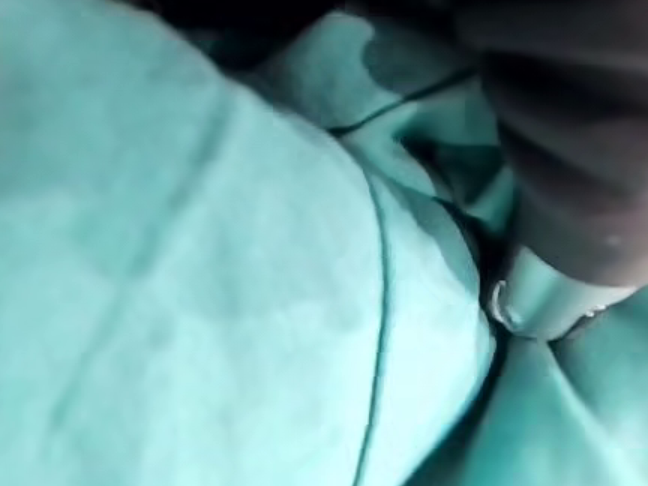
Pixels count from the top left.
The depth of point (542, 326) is 8.0 cm.
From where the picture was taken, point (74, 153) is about 6.6 cm away.
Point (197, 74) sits 7.1 cm from the camera.
